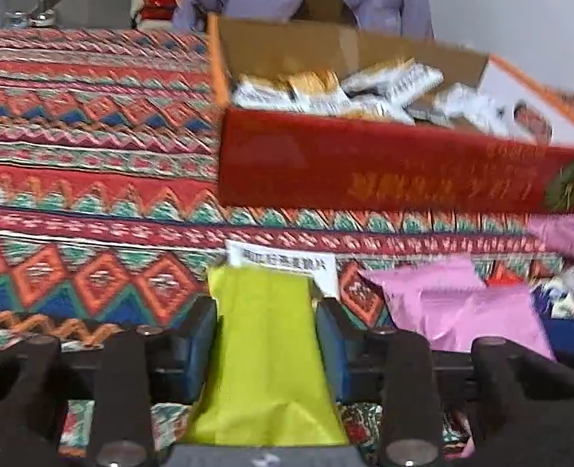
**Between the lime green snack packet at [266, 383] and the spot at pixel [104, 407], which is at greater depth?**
the lime green snack packet at [266, 383]

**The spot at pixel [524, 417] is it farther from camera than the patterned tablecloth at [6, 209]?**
no

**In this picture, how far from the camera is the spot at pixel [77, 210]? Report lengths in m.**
0.291 m

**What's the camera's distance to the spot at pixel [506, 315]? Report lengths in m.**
0.222 m

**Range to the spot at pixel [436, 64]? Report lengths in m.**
0.517 m

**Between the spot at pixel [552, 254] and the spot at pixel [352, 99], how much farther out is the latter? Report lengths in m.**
0.120 m

